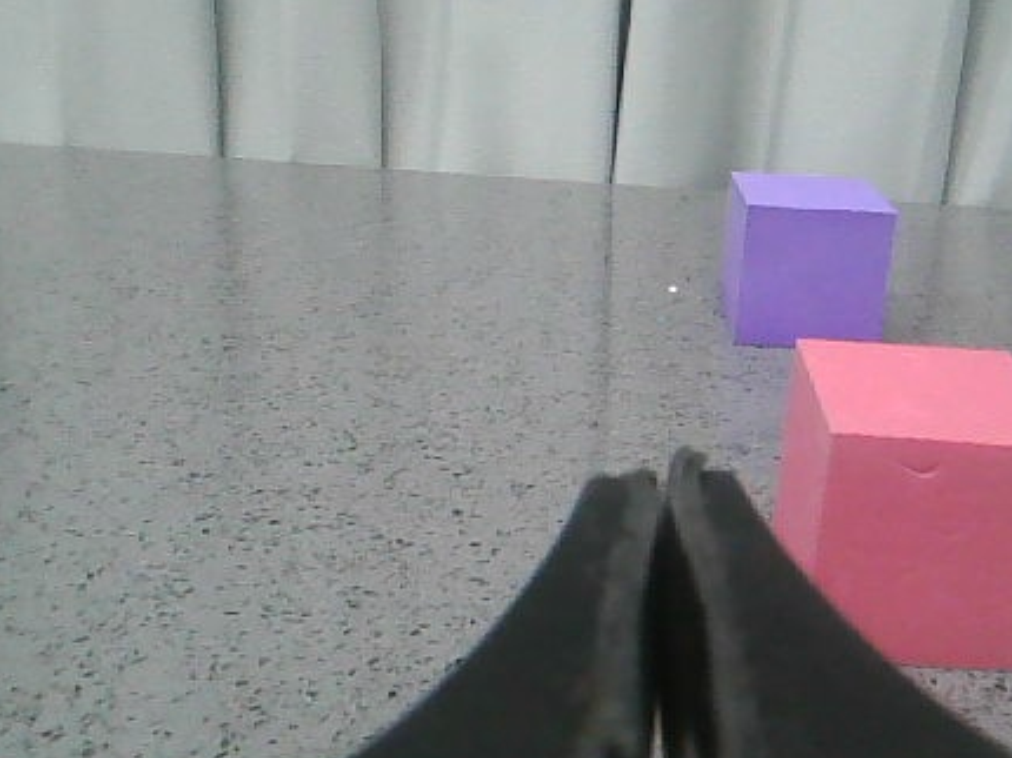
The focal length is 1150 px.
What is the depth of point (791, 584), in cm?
9.4
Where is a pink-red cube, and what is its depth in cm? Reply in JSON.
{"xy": [930, 488], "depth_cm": 26.3}
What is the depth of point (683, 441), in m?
0.386
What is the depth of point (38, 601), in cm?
27.8
